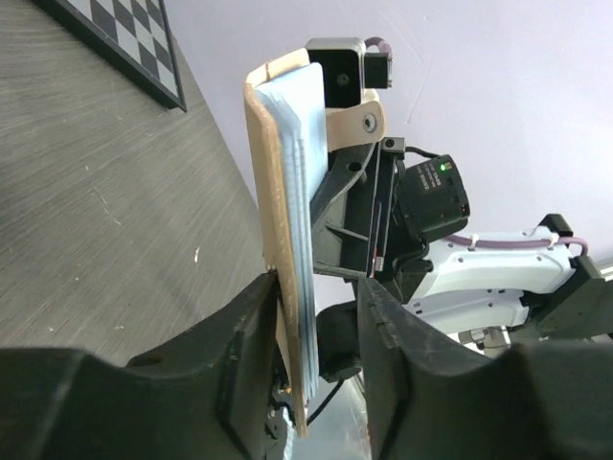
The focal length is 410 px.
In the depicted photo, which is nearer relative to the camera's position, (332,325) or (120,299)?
(120,299)

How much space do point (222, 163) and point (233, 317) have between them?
1.958 ft

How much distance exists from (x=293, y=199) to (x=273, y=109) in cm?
2.6

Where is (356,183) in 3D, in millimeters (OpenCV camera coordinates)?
(32, -29, 257)

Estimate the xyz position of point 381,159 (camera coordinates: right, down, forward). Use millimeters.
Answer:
(50, -47, 275)

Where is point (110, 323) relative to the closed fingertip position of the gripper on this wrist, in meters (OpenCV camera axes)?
(-0.152, 0.053, 0.171)

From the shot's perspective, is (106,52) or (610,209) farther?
(610,209)

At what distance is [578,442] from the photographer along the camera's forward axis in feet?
0.095

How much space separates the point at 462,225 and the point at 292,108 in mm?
265

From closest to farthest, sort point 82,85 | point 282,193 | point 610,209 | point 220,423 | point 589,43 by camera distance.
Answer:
point 220,423 < point 282,193 < point 82,85 < point 589,43 < point 610,209

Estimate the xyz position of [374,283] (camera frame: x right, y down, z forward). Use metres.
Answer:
(0.021, 0.017, 0.130)

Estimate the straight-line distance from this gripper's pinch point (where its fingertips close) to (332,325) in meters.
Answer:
0.389

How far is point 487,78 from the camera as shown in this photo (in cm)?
67.7

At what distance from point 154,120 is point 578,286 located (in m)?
0.513

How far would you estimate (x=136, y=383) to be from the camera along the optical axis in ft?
0.147

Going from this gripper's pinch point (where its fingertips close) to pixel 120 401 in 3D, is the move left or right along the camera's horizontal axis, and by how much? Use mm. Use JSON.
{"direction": "left", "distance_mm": 22}

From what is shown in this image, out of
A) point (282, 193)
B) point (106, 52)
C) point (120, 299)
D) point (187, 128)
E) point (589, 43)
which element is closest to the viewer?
point (282, 193)

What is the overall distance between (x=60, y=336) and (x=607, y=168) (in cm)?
86.6

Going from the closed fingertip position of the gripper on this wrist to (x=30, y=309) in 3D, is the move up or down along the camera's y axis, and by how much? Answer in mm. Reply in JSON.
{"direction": "down", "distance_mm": 30}

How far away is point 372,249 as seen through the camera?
0.251m

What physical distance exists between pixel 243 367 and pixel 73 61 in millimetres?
404

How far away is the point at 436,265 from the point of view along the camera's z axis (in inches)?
15.36

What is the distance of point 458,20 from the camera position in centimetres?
64.5

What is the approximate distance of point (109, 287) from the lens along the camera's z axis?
0.333 meters

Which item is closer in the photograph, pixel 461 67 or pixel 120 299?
pixel 120 299

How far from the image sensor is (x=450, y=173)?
323 millimetres

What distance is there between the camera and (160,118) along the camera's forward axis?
51.6 cm
